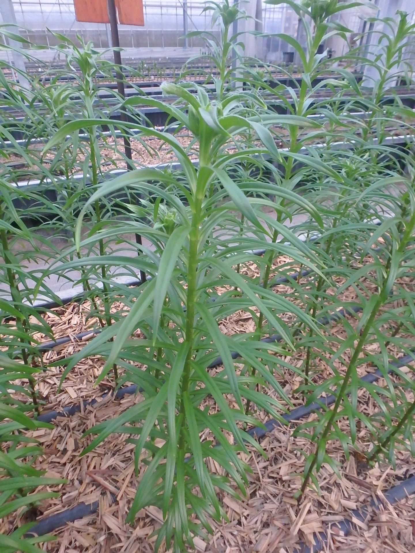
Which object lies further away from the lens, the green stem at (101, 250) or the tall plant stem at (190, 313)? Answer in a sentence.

Between the green stem at (101, 250) and the tall plant stem at (190, 313), the one lying at greater depth is the green stem.

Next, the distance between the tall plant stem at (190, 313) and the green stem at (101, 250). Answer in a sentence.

The straight-line distance between the tall plant stem at (190, 313) and the green stem at (101, 250) is 31.1 centimetres.

